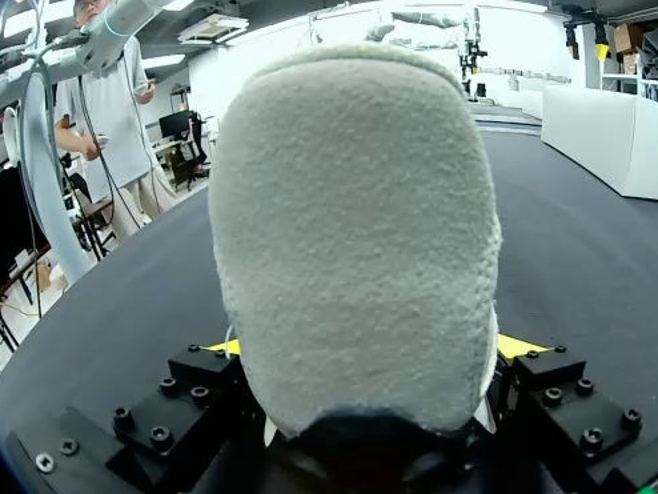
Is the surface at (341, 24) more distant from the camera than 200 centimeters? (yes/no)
Yes.
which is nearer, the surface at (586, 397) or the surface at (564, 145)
Of the surface at (586, 397) and the surface at (564, 145), the shallower in depth is the surface at (586, 397).
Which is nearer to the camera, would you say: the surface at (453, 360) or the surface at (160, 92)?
Between the surface at (453, 360) and the surface at (160, 92), the lens is nearest to the surface at (453, 360).
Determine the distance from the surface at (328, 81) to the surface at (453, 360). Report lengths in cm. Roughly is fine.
Taking depth into account, the surface at (328, 81) and the surface at (453, 360) are 6 centimeters apart.
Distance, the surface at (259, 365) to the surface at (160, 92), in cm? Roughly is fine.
The straight-line distance between the surface at (259, 365) and the surface at (160, 92) is 696 centimeters.
